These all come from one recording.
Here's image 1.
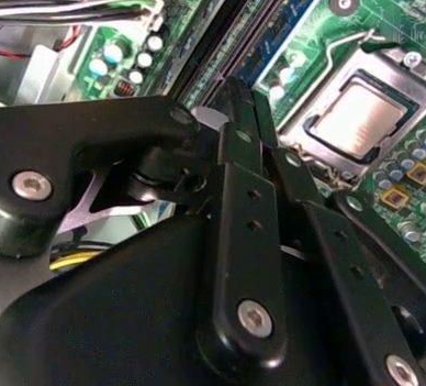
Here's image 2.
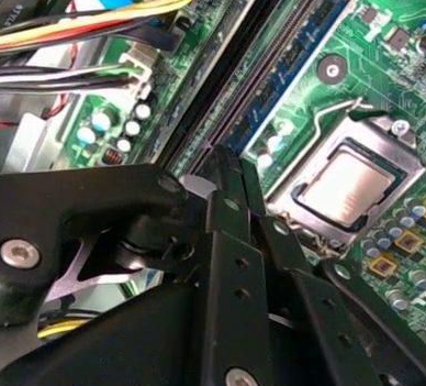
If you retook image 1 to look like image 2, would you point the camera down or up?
up
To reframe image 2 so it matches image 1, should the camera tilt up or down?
down
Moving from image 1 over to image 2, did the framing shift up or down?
up
